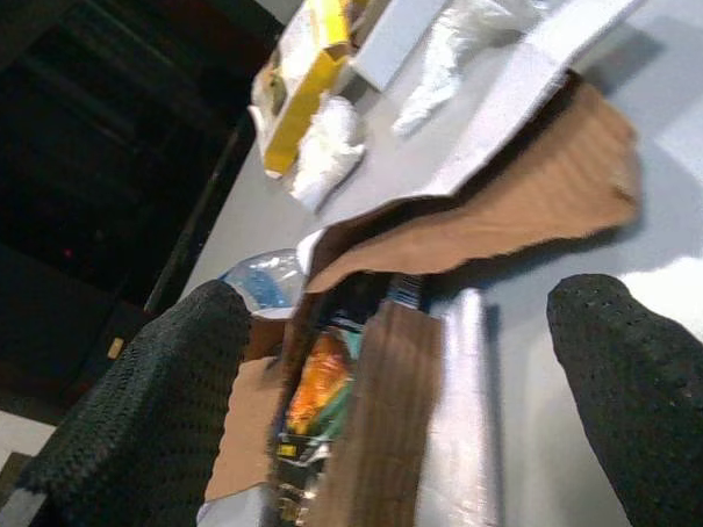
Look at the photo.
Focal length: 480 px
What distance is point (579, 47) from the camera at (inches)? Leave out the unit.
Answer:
5.7
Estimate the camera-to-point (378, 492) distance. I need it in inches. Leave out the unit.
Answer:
5.2
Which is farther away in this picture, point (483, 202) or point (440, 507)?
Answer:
point (483, 202)
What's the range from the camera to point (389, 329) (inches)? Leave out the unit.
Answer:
6.3
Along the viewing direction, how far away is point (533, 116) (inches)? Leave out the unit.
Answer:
6.5
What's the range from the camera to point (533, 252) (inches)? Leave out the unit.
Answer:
5.8
